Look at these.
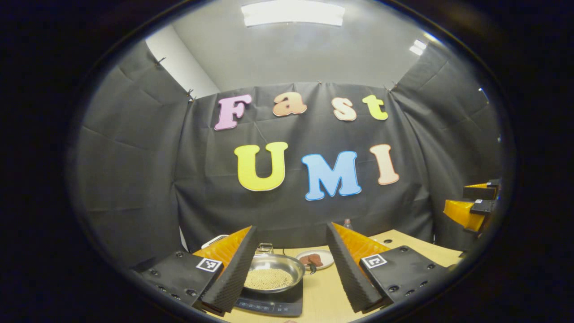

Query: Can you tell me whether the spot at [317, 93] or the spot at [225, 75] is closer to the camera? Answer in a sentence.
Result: Measured from the camera, the closer of the spot at [317, 93] and the spot at [225, 75] is the spot at [317, 93].
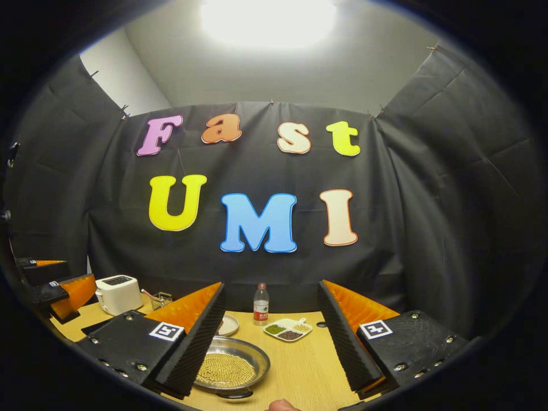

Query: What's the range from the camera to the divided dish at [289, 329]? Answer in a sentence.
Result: The divided dish at [289, 329] appears at a camera distance of 54.0cm.
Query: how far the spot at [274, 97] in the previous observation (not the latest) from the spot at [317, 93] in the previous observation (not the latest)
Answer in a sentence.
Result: distance from the spot at [274, 97] in the previous observation (not the latest) to the spot at [317, 93] in the previous observation (not the latest) is roughly 38.8cm
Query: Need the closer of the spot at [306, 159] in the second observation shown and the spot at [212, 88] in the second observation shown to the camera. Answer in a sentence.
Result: The nearer to the camera, of the spot at [306, 159] in the second observation shown and the spot at [212, 88] in the second observation shown, is the spot at [306, 159] in the second observation shown.
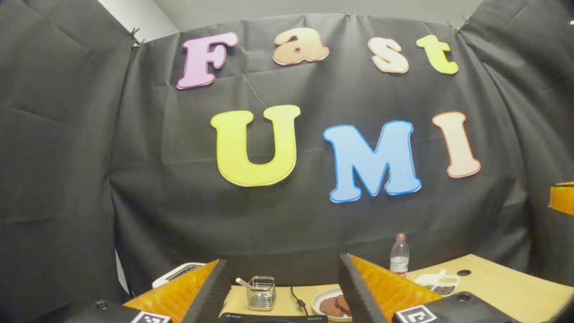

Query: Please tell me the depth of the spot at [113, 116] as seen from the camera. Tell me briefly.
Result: The camera depth at the spot at [113, 116] is 92.0cm.
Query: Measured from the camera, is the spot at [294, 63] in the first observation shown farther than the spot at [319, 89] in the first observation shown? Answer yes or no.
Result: Yes.
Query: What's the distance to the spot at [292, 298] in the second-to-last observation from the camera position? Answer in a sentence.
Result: Along the camera's viewing axis, the spot at [292, 298] in the second-to-last observation is 73.3cm out.
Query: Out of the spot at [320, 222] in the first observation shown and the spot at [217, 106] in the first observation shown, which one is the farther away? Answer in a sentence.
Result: Of the spot at [320, 222] in the first observation shown and the spot at [217, 106] in the first observation shown, the more distant from the viewpoint is the spot at [217, 106] in the first observation shown.
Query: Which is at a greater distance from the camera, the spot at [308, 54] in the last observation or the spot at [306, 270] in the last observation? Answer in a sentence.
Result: Seen from the camera, of the spot at [308, 54] in the last observation and the spot at [306, 270] in the last observation the further one is the spot at [308, 54] in the last observation.
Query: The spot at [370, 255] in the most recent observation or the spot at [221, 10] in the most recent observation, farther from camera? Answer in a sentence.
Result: In terms of distance to the camera, between the spot at [370, 255] in the most recent observation and the spot at [221, 10] in the most recent observation the larger belongs to the spot at [221, 10] in the most recent observation.
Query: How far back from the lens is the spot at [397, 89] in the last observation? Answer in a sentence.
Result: The estimated depth of the spot at [397, 89] in the last observation from the camera is 94.1cm.
